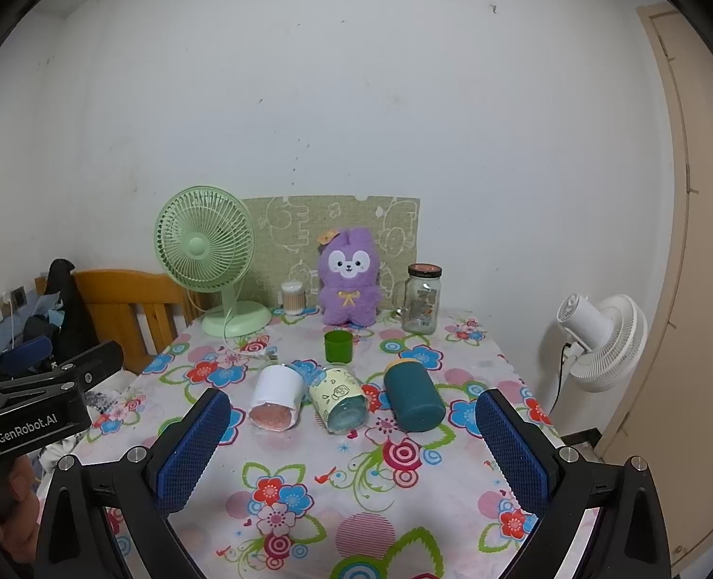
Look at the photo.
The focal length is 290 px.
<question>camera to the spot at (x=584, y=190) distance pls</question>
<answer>64.1 cm.</answer>
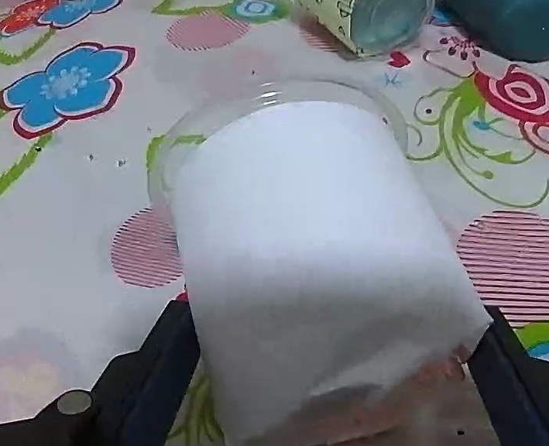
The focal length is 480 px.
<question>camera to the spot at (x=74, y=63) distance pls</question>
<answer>26.7 cm.</answer>
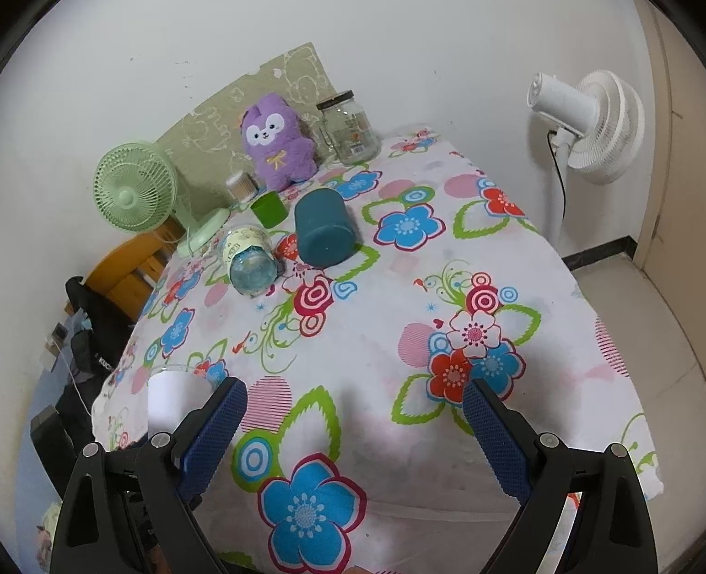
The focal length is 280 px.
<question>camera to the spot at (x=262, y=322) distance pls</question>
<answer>29.6 cm.</answer>
